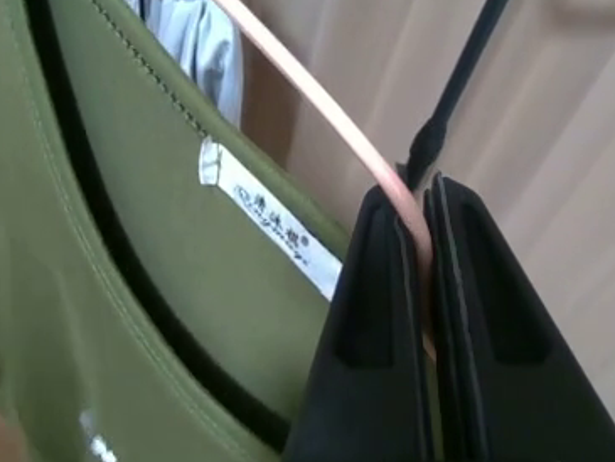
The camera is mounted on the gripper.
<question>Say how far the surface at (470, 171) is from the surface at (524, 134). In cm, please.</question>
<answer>roughly 10.8 centimetres</answer>
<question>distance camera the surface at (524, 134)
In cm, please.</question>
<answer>roughly 80.7 centimetres</answer>
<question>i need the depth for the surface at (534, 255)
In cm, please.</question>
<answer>roughly 99.2 centimetres</answer>
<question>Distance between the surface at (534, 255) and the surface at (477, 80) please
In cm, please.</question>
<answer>roughly 40.5 centimetres</answer>
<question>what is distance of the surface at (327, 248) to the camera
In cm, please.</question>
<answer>roughly 12.2 centimetres</answer>
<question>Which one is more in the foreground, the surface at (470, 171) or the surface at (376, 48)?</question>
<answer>the surface at (376, 48)</answer>
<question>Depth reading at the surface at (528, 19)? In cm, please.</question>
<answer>roughly 67.4 centimetres</answer>
